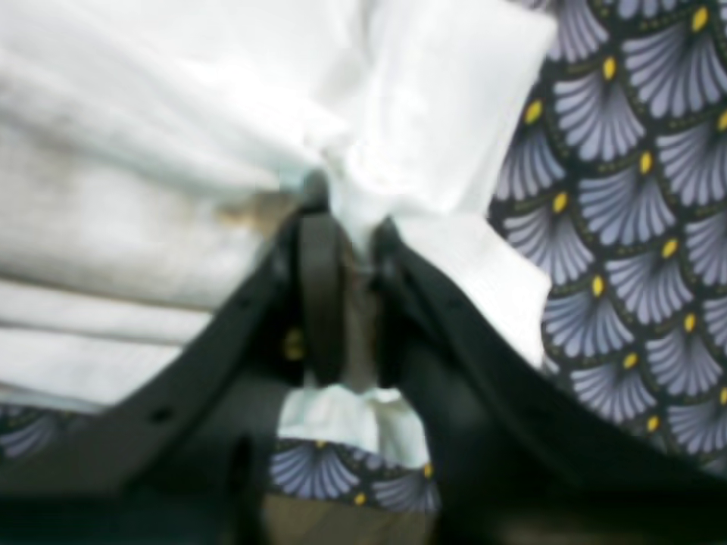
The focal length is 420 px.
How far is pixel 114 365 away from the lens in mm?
114

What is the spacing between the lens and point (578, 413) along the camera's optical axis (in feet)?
0.190

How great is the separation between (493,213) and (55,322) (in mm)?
126

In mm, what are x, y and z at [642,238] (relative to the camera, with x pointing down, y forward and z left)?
(-10, 129, -86)

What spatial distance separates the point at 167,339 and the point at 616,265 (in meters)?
0.135

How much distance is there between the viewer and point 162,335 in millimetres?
111

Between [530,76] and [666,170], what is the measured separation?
0.171 feet

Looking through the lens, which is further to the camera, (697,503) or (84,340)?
(84,340)

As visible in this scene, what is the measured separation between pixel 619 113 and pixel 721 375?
98 mm

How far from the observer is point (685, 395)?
0.145 meters

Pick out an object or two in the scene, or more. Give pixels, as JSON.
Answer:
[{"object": "white cloth", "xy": [94, 151]}]

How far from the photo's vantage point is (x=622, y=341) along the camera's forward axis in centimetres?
13.7

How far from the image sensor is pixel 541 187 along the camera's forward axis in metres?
0.122

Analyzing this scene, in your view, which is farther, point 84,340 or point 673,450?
point 673,450

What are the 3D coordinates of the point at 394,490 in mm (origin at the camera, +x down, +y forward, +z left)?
(74, 141, -10)

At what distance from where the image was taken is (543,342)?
13.3cm

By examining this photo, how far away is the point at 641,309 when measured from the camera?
0.443 ft

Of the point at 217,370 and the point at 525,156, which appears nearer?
the point at 217,370
